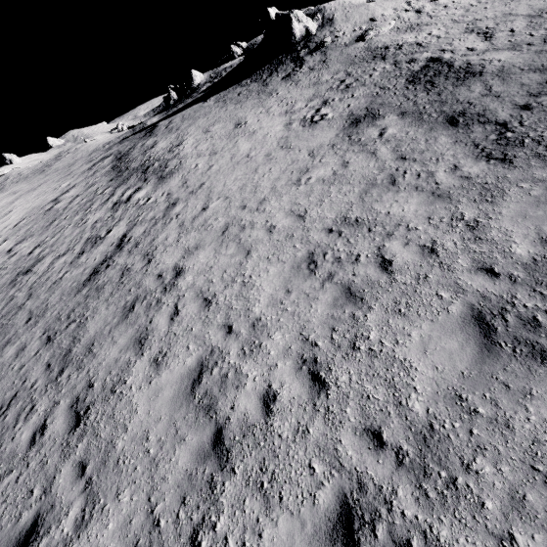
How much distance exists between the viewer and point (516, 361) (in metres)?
5.05

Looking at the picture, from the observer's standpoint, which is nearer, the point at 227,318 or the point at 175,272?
the point at 227,318

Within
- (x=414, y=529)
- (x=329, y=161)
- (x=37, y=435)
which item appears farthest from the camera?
(x=329, y=161)

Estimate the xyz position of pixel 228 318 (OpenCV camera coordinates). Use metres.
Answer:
(-1.16, 1.16, 8.03)

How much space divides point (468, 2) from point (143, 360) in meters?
30.2

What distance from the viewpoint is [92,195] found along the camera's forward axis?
20.0 meters

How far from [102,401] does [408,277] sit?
7.73 meters

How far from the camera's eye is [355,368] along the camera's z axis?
5.89 metres

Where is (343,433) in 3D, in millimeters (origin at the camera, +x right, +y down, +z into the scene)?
(1156, 2637, 5113)

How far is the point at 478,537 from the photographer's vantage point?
3707mm

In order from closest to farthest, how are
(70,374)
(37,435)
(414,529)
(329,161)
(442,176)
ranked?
(414,529) → (37,435) → (70,374) → (442,176) → (329,161)

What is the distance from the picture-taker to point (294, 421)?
5.53 m

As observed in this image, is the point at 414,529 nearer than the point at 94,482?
Yes

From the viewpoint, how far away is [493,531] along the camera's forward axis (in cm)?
370

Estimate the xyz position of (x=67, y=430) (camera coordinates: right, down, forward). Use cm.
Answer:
(-479, 363, 707)

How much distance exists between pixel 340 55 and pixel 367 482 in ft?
88.3

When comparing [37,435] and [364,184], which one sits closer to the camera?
[37,435]

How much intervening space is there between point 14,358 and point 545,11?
2804 cm

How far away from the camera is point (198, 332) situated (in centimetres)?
802

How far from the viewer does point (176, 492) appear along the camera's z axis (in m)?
5.26

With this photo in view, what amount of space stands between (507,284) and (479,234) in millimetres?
1616

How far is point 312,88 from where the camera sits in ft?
67.4

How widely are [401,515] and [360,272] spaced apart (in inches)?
190
